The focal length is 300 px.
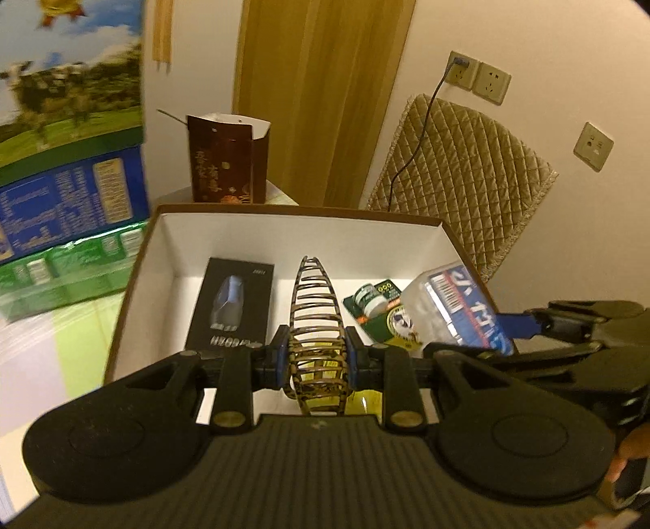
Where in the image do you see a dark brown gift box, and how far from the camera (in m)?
(226, 158), 0.371 m

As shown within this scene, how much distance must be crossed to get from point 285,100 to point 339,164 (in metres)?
0.298

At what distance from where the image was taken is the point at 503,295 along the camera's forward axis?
765 millimetres

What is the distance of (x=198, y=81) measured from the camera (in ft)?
1.781

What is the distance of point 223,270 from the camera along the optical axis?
12.92 inches

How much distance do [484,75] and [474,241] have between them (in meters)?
0.423

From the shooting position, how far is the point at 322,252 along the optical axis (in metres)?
0.367

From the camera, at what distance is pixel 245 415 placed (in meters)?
0.062

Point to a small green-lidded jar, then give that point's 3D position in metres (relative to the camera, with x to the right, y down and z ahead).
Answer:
(367, 299), at (0.058, 0.048, 0.357)

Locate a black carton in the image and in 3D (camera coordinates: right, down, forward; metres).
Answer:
(232,305), at (-0.089, 0.047, 0.298)

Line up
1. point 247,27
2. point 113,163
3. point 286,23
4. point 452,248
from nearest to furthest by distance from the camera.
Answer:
1. point 113,163
2. point 452,248
3. point 247,27
4. point 286,23

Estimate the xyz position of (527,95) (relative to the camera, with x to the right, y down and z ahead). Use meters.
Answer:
(0.490, -0.383, 0.506)

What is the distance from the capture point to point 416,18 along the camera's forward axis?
0.595 metres

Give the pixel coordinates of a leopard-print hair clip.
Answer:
[314,309]

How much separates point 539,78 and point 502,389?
75.9 cm

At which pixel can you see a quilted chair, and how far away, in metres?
(458, 175), 0.675 metres

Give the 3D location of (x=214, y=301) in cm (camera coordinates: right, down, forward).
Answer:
(-10.7, 4.4, 29.7)

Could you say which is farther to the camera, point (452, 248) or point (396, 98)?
point (396, 98)

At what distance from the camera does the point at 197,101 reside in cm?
57.7

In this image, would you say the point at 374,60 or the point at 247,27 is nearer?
the point at 247,27

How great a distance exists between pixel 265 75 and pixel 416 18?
49.7 cm

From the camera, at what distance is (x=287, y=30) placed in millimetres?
424
